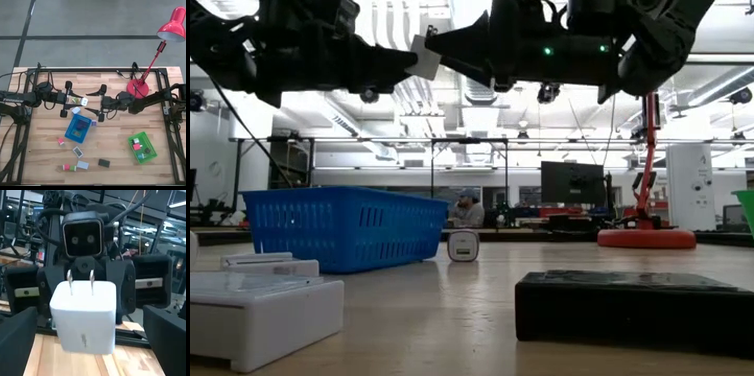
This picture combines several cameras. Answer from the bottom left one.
- camera to the block @ (83, 317) distance pls
I need it in centimetres.
- 10.0 centimetres.
- For alignment with the block @ (83, 317), what lateral step should the arm take? I need it in centimetres.
- 0.7 centimetres left.
